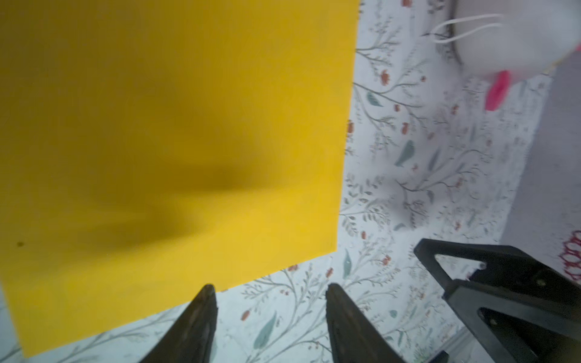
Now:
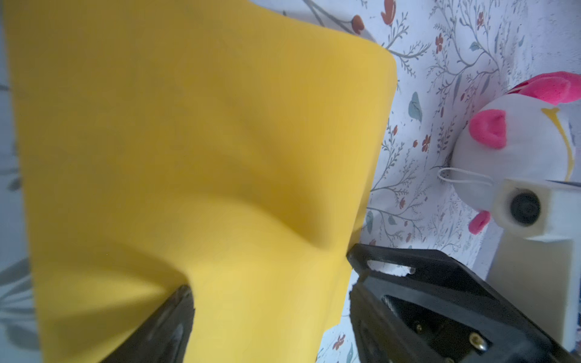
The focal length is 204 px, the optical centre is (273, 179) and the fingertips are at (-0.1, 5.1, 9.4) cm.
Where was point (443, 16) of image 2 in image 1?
out of view
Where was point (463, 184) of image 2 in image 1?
[469, 36]
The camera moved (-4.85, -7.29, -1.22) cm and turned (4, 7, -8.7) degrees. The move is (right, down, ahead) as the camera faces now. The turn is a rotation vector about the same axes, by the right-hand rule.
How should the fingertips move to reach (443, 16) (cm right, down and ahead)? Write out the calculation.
Same point in image 1: out of view, so can't triangulate
Depth: about 16.6 cm
Right of the camera: about 14.0 cm
Down from the camera: about -12.5 cm
From the fingertips = (right, down, depth) - fingertips = (14.0, -12.5, 16.6) - (-0.1, 5.1, 9.4) = (14.1, -17.6, 7.2) cm
Would the fingertips close on that exact spot? no
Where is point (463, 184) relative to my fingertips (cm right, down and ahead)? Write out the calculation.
Same point in image 1: (469, 36)
Lens distortion: small, but non-square pixels can throw off triangulation
Depth: about 22.2 cm
Right of the camera: about 20.9 cm
Down from the camera: about 0.4 cm
From the fingertips = (right, down, depth) - fingertips = (20.9, 0.4, 22.2) - (-0.1, 5.1, 9.4) = (21.0, -4.7, 12.8) cm
Would the fingertips close on that exact spot? no
